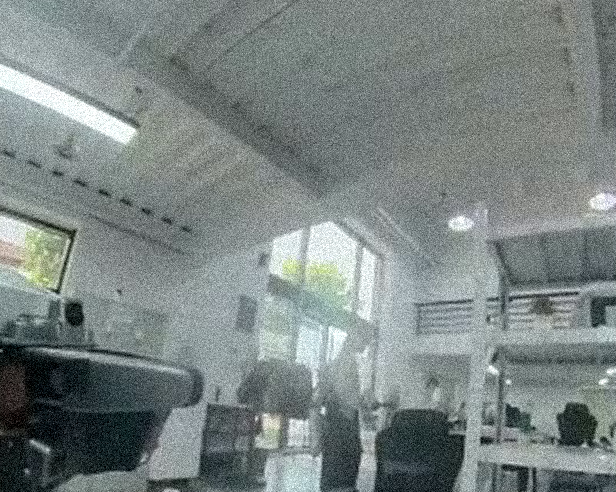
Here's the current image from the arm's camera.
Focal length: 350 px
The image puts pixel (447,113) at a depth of 216 cm.
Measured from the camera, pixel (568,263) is 138 cm away.
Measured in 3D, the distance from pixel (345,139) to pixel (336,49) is 71 cm.
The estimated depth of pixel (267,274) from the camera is 498 cm.
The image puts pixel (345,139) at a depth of 254 cm.
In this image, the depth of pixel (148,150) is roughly 285 cm.
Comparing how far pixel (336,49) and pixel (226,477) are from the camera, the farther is pixel (226,477).
